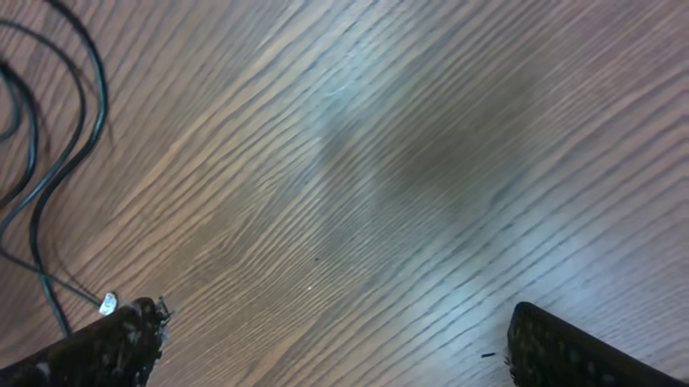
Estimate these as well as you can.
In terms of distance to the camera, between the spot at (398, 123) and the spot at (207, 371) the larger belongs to the spot at (207, 371).
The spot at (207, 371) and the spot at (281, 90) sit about 9.7 inches from each other.
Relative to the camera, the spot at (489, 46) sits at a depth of 7.7 inches.
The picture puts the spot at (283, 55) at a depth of 8.4 inches.
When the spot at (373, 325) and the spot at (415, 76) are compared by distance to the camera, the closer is the spot at (415, 76).
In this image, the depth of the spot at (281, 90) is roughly 8.7 inches.
